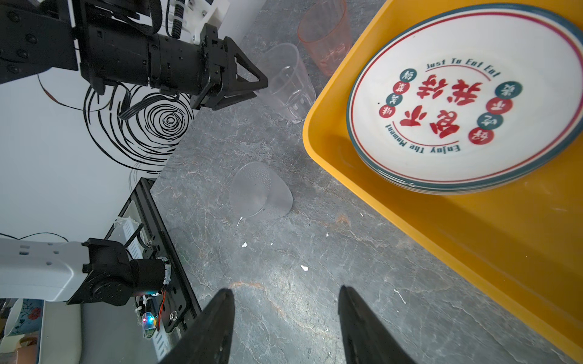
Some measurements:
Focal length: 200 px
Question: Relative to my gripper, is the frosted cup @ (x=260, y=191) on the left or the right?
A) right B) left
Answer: B

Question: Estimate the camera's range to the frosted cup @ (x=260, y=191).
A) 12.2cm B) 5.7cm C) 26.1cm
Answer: C

